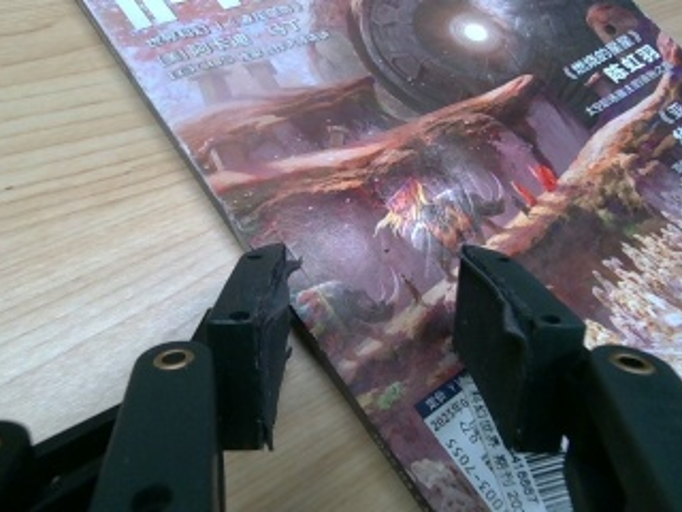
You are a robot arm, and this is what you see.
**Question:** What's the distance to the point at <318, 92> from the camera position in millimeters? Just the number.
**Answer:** 140

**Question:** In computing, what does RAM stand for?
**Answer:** Random-access memory

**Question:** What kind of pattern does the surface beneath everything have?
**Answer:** A light wood grain

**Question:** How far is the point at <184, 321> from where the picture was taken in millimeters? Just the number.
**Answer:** 105

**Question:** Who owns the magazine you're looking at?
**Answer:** I can't tell from the photo who owns it.

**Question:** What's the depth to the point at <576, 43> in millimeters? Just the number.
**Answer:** 175

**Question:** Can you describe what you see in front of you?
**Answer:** A magazine with a colorful, fantasy-style illustrated cover and Chinese text lies on a light wooden surface. My two black gripper fingers reach in from the bottom of the view, partly in front of the magazine.

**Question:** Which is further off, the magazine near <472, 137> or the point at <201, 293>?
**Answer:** magazine near <472, 137>

